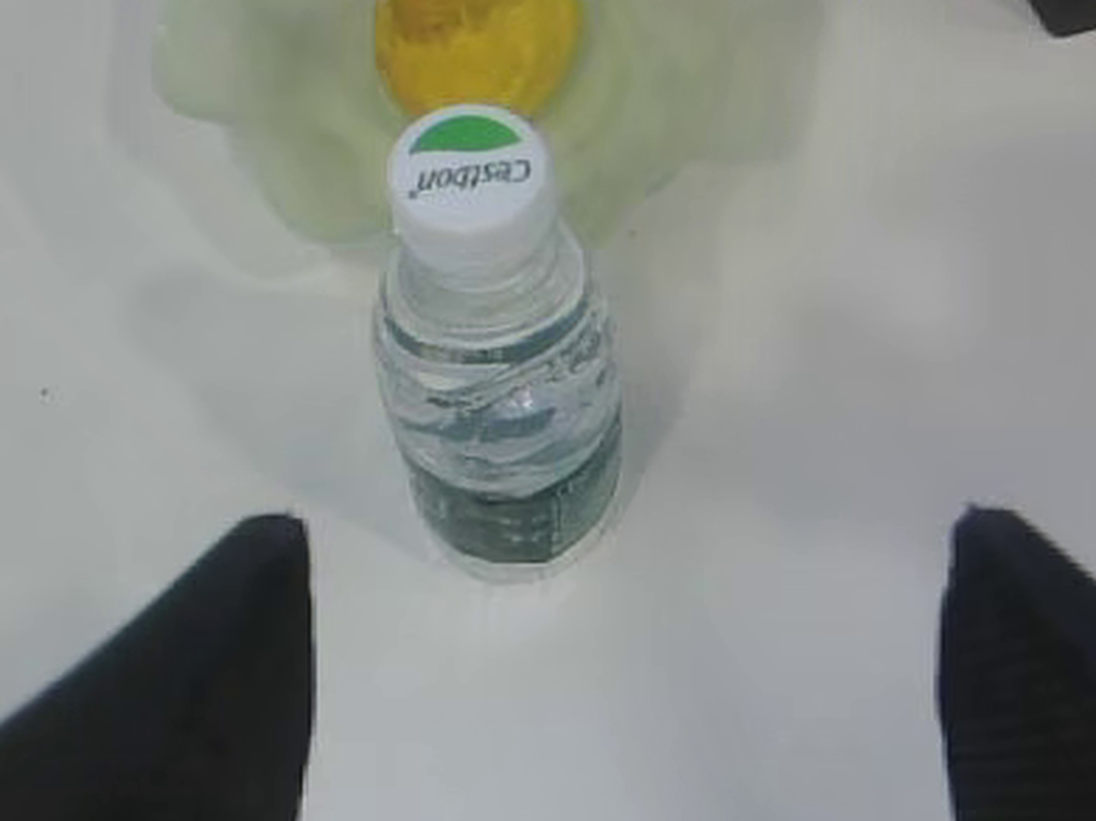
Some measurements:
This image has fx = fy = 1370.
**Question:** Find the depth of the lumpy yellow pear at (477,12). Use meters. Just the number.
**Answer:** 0.430

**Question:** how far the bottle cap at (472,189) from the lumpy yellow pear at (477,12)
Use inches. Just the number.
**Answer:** 7.2

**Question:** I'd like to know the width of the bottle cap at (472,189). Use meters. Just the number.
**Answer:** 0.031

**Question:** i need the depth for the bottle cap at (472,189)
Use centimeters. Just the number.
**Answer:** 26.0

